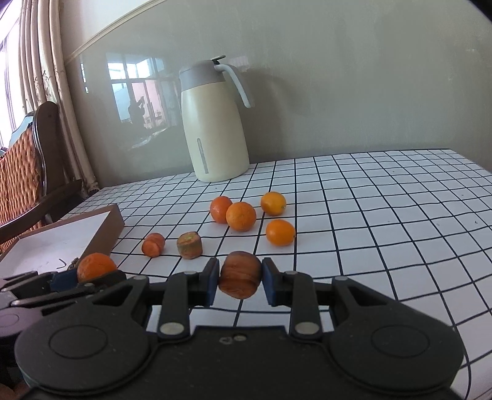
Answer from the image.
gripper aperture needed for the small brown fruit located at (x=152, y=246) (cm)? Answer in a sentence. The small brown fruit located at (x=152, y=246) is approximately 2.9 centimeters in width.
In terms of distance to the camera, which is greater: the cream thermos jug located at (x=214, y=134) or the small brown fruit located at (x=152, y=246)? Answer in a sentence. Of the cream thermos jug located at (x=214, y=134) and the small brown fruit located at (x=152, y=246), the camera is farther from the cream thermos jug.
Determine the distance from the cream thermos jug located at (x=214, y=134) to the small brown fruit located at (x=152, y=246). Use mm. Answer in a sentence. The cream thermos jug located at (x=214, y=134) and the small brown fruit located at (x=152, y=246) sit about 279 millimeters from each other.
